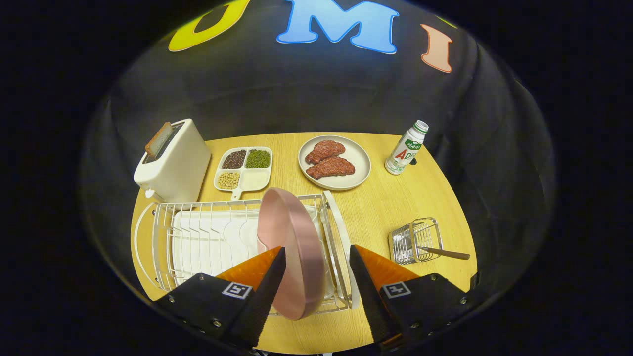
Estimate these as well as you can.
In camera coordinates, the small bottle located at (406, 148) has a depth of 37.8 cm.
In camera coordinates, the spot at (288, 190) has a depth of 39.6 cm.
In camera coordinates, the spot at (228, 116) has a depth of 43.6 cm.
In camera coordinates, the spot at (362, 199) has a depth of 40.7 cm.
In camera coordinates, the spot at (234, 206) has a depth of 33.4 cm.
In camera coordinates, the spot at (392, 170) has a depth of 45.9 cm.
